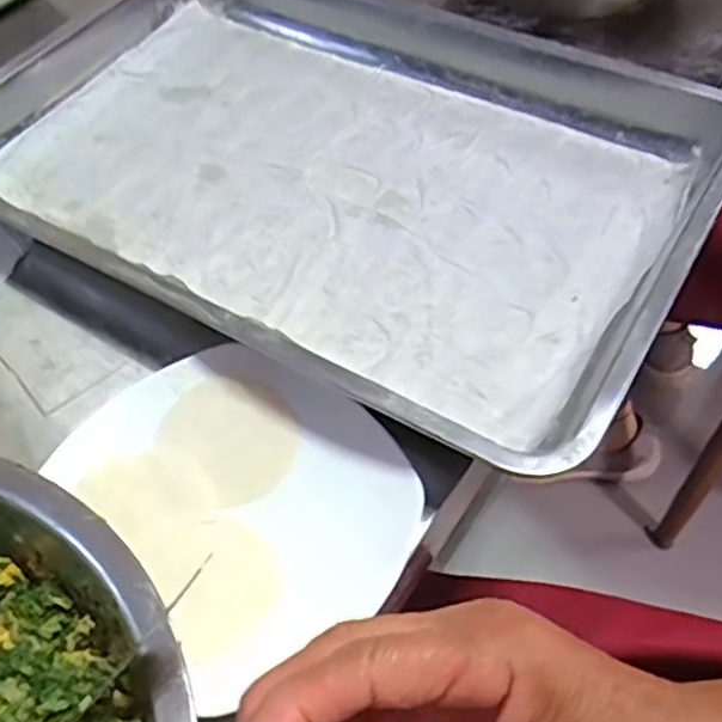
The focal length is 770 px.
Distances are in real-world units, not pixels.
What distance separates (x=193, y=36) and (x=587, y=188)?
0.360 m

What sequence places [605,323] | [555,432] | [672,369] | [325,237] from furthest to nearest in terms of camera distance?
[672,369] > [325,237] > [605,323] > [555,432]

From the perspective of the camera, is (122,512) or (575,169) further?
(575,169)

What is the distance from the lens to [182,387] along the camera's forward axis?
421 mm

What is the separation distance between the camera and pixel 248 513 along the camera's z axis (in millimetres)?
380

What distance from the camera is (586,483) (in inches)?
42.10

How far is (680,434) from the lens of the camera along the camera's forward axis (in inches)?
46.54

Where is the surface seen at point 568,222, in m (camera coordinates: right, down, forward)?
(0.139, -0.093, 0.534)

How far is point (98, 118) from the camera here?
58.9 centimetres

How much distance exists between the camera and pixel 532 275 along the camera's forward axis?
1.638 feet

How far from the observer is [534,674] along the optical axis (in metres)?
0.208

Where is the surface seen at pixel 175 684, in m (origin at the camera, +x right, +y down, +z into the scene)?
(-0.066, 0.115, 0.266)

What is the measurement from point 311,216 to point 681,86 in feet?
0.867

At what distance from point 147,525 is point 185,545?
0.024m

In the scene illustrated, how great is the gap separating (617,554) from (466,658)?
2.959ft

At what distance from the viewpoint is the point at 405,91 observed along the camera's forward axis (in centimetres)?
61.3

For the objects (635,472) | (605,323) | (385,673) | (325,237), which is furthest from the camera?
(635,472)

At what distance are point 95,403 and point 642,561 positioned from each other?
83.1 centimetres

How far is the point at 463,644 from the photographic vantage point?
0.699ft

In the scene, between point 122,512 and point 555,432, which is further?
point 555,432

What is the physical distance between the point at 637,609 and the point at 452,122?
14.41 inches

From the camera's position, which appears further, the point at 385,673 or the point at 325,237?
the point at 325,237

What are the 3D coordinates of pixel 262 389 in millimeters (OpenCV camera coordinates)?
(-54, 16, 421)
